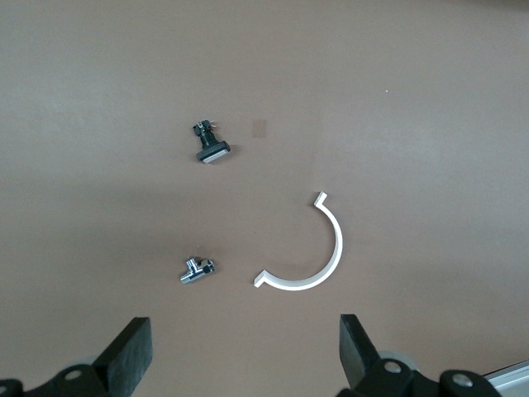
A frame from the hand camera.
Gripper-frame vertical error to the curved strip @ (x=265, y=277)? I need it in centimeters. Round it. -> 10 down
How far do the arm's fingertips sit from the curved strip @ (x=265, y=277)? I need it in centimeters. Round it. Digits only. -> 38
